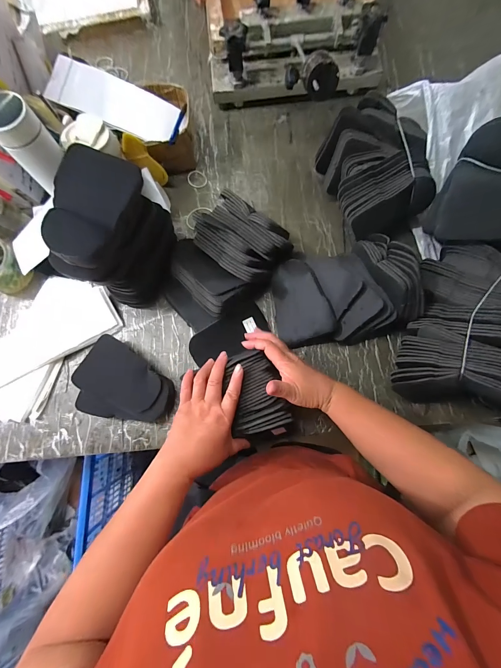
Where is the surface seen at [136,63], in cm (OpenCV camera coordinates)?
(-27.0, -64.1, 65.8)

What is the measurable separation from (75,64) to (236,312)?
0.544m

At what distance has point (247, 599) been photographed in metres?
0.191

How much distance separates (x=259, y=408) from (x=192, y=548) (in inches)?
7.71

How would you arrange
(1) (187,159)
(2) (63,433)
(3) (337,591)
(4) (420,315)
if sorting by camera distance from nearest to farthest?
(3) (337,591), (4) (420,315), (2) (63,433), (1) (187,159)

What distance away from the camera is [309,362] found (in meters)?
0.512

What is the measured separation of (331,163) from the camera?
526 millimetres

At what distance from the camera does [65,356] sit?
523 millimetres

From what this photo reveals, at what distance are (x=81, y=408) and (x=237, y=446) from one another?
27.2 centimetres

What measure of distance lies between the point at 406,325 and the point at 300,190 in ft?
1.154

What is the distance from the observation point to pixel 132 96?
0.535 m

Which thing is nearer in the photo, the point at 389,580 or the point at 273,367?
the point at 389,580

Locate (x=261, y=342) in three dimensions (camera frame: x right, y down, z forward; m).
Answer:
(0.016, 0.013, 0.414)

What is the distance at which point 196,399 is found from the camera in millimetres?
403

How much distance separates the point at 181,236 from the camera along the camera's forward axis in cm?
58.7

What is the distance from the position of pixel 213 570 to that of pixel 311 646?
7.8 centimetres

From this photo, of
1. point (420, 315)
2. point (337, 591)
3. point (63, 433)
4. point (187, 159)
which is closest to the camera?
point (337, 591)

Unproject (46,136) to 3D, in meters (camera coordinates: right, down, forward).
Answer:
(-0.303, -0.292, 0.411)

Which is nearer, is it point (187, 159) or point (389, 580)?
point (389, 580)

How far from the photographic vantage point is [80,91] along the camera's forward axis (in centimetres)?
51.4

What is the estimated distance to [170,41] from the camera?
661mm

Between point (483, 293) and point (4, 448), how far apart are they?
0.808 m

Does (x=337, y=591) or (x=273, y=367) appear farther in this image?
(x=273, y=367)
